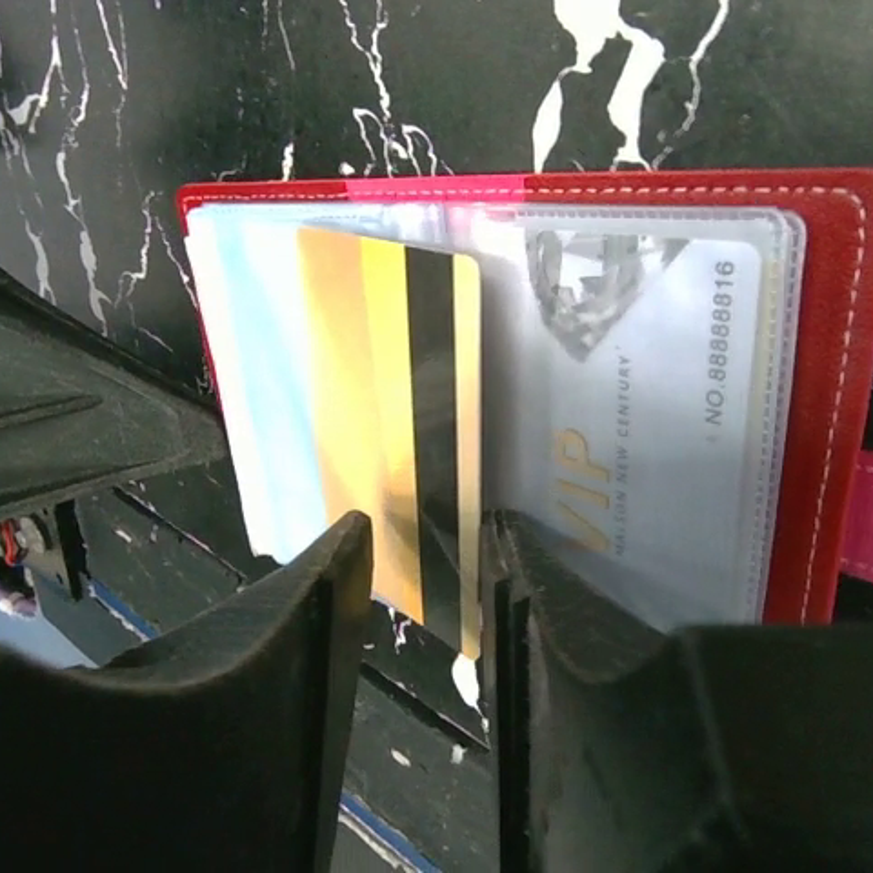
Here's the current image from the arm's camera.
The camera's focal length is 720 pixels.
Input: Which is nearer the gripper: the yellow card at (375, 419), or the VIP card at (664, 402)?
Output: the yellow card
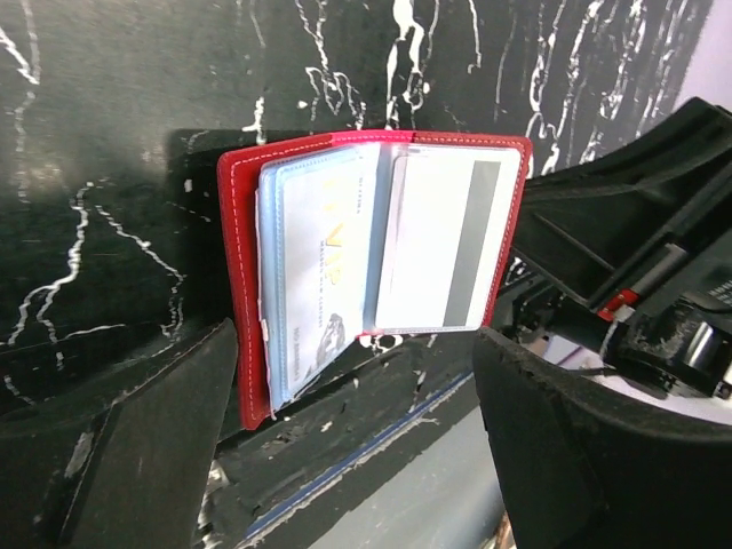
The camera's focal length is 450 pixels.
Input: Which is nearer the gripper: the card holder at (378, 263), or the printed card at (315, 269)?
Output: the printed card
